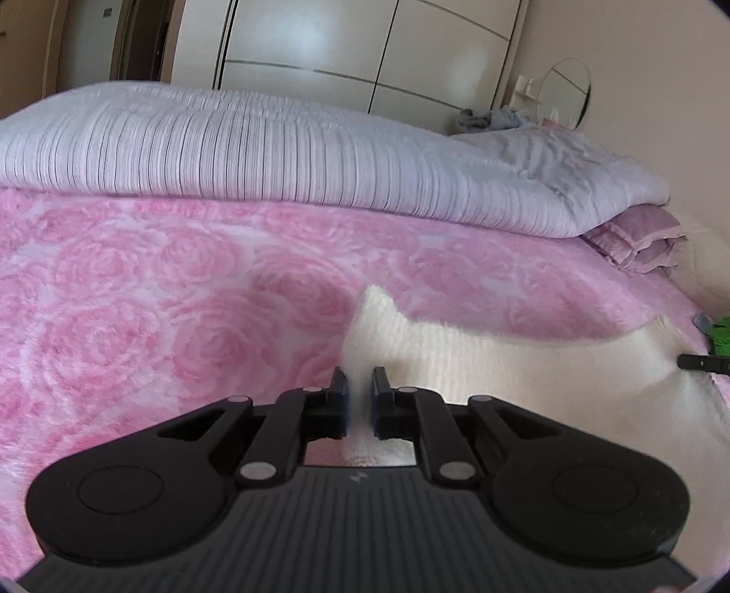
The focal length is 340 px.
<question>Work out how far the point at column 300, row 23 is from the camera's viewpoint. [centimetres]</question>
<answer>Seen from the camera, the point at column 300, row 23 lies at a depth of 139.5 cm.</answer>
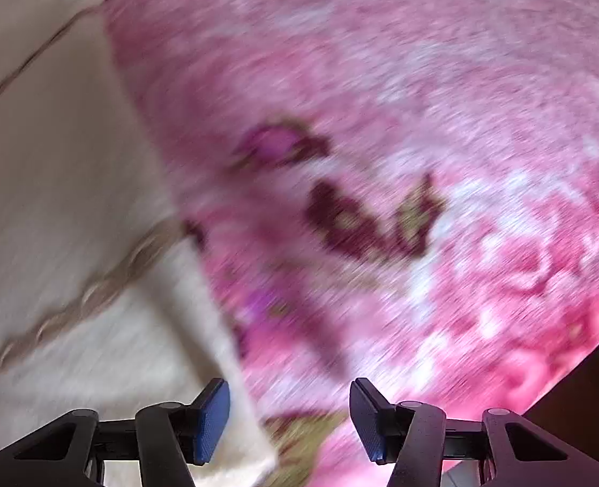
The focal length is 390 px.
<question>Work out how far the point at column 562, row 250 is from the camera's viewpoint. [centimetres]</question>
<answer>Seen from the camera, the point at column 562, row 250 lies at a depth of 16.0 cm.</answer>
